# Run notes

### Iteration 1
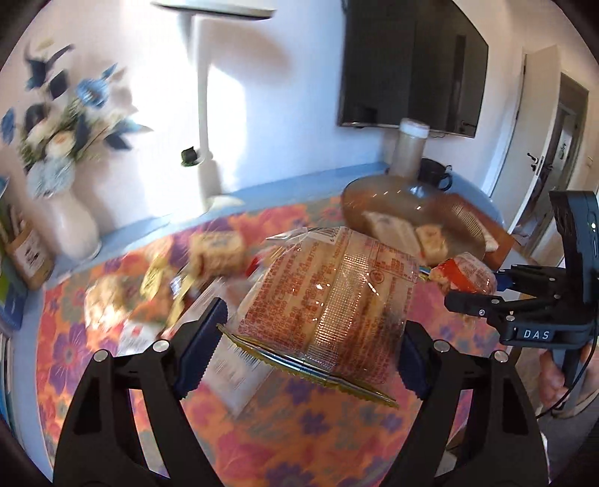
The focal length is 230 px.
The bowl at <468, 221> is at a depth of 0.346 meters.

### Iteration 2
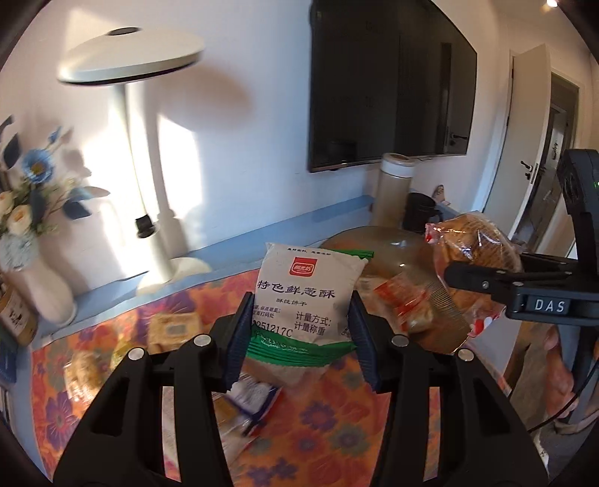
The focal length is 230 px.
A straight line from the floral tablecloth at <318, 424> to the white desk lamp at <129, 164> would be 0.426 meters long.
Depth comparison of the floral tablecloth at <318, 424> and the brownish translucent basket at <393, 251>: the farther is the brownish translucent basket.
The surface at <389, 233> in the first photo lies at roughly 0.355 meters from the camera.
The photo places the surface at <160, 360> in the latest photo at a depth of 0.065 meters.
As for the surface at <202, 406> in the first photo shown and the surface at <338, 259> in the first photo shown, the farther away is the surface at <202, 406> in the first photo shown.
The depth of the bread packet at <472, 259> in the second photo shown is 0.134 meters.
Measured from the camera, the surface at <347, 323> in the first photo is 0.094 meters away.
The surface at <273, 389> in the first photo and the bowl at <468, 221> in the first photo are 0.416 meters apart.
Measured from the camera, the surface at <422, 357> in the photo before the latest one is 0.070 meters away.
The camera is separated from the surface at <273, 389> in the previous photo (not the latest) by 0.200 meters.
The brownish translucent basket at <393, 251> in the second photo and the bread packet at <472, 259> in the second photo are 0.265 meters apart.
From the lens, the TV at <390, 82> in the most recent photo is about 0.393 meters away.
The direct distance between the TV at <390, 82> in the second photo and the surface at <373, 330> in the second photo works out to 0.520 meters.
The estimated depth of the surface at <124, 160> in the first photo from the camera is 0.321 meters.
